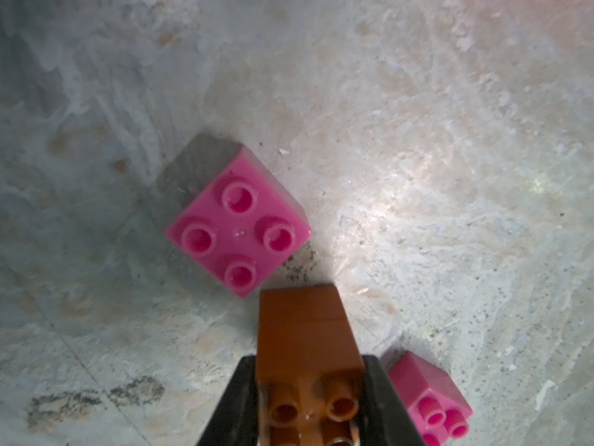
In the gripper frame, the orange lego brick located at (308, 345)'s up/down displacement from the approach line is 1.4 centimetres up.
